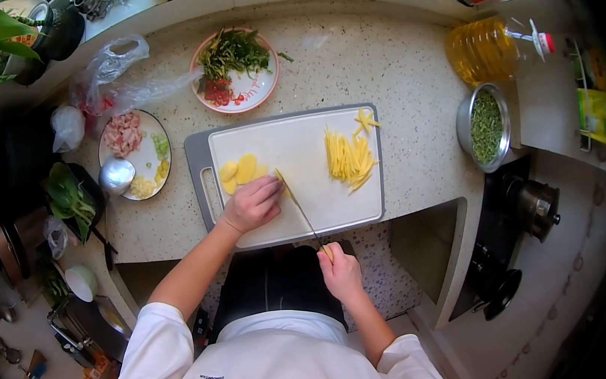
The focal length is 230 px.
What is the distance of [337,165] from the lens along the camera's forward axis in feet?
1.62

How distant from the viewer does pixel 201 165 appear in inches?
17.86

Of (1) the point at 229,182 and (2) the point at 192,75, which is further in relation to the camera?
(1) the point at 229,182

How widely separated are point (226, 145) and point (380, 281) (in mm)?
1656

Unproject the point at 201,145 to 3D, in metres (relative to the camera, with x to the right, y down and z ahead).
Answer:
(-0.211, -0.091, 0.444)

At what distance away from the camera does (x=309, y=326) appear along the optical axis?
498mm

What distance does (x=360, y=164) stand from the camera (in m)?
0.51

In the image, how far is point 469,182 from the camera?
0.61 metres

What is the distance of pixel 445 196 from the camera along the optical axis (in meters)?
0.60

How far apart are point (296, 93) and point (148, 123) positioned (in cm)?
33.5

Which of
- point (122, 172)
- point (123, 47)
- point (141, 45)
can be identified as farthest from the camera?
point (122, 172)

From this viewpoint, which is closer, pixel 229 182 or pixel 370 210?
pixel 229 182

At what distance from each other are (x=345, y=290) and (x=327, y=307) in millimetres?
195

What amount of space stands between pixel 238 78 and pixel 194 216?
327 millimetres

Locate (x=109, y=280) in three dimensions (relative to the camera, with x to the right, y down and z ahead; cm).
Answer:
(-60.3, 30.4, 49.7)

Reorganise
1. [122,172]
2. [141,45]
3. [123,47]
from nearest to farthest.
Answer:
[141,45] → [123,47] → [122,172]

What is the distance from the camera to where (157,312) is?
0.876 feet

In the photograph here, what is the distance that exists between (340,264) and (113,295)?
0.72m

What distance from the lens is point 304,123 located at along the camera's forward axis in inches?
18.60

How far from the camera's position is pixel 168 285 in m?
0.32

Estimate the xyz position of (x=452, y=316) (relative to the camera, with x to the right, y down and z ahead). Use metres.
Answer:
(0.759, 0.625, 0.830)

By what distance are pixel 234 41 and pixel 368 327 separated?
63.8cm

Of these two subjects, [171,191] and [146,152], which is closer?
[146,152]
